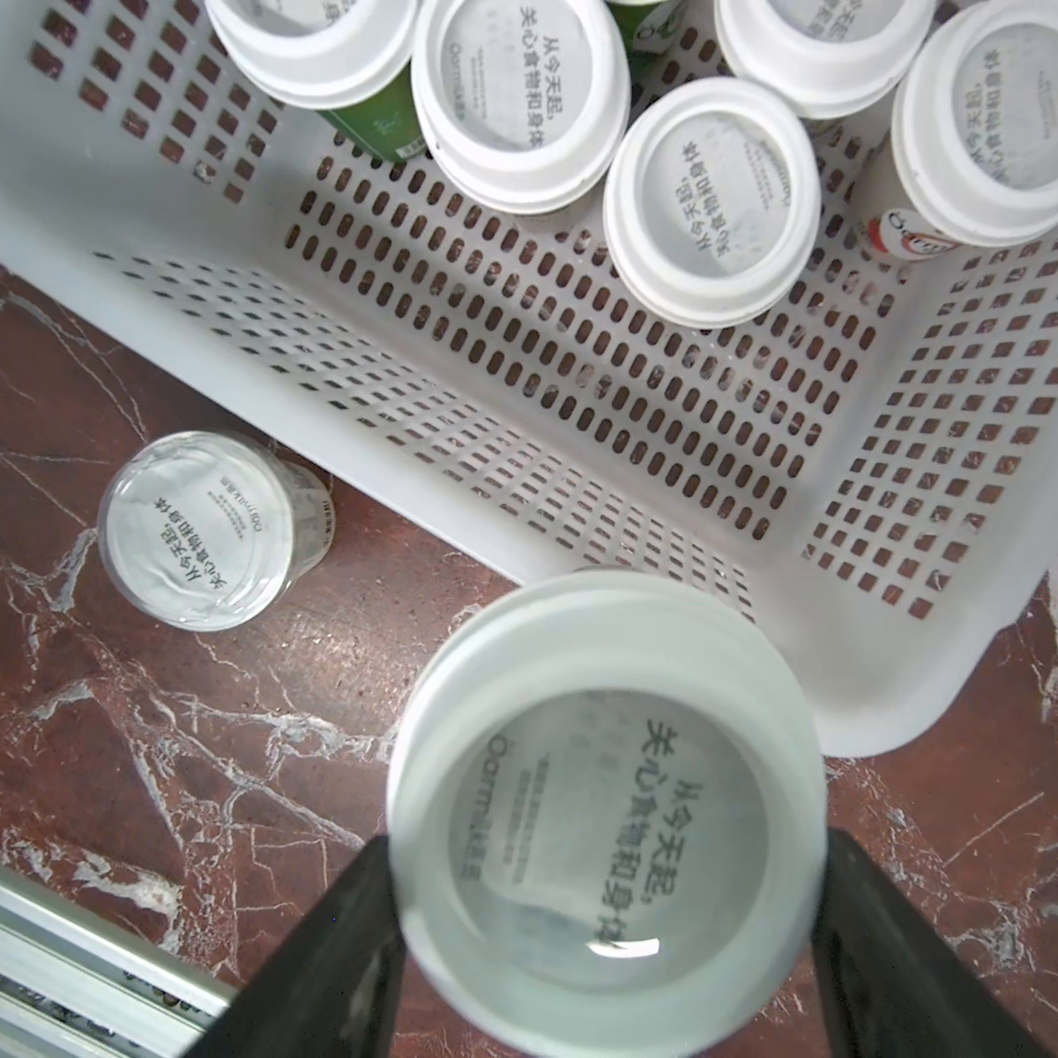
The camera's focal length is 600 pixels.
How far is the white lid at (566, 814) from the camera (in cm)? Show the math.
Real size ≈ 6.3 cm
Edges: (386, 814), (826, 814)
Size in the image = 826 - 386 = 440 px
Depth = focal length * real size / size in the image = 600 * 6.3 / 440 = 8.6 cm
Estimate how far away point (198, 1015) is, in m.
0.300
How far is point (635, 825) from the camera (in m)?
0.089
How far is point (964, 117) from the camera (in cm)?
19.4
